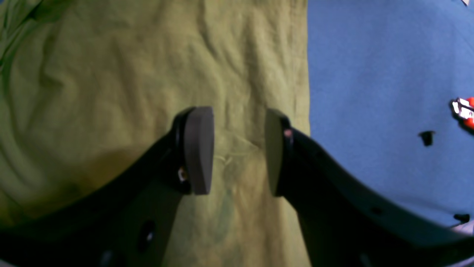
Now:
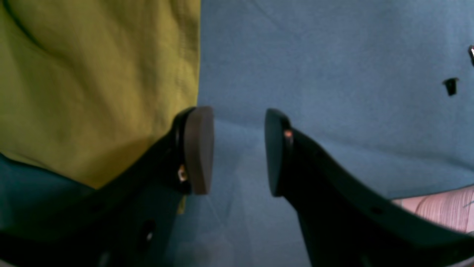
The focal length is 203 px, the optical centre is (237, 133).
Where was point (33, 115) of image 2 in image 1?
[49, 150]
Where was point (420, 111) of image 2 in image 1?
[401, 159]
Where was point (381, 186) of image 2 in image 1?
hidden
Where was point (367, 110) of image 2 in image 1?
[354, 157]
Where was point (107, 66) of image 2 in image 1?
[123, 109]
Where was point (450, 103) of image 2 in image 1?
[426, 152]
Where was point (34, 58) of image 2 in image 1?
[55, 98]
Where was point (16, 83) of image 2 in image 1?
[36, 120]
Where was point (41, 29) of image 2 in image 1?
[64, 73]
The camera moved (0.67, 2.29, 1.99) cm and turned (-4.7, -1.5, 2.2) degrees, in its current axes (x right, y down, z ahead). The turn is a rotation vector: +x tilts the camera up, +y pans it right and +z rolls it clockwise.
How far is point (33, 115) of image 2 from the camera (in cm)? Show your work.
Same point in image 1: (49, 150)
Lens distortion: small
With the camera's turn undone = (49, 150) rotated by (4.7, 1.5, -2.2) degrees = (60, 140)
Parallax in x = 60 - 33 = 27 px
Pixels from centre = 60 - 237 = -177 px
Depth = (focal length * move right - pixels from centre * move ahead) / parallax = (203 * 0.67 - (-177) * 1.99) / 27 = (136.01 - (-352.23)) / 27 = 488.24 / 27 = 18.1 cm
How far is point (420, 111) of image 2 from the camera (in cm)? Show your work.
Same point in image 1: (401, 159)
Lens distortion: small
With the camera's turn undone = (401, 159) rotated by (4.7, 1.5, -2.2) degrees = (410, 136)
Parallax in y = 136 - 111 = 25 px
Pixels from centre = 136 - 133 = 3 px
Depth = (focal length * move down - pixels from centre * move ahead) / parallax = (203 * 2.29 - 3 * 1.99) / 25 = (464.87 - 5.97) / 25 = 458.9 / 25 = 18.4 cm
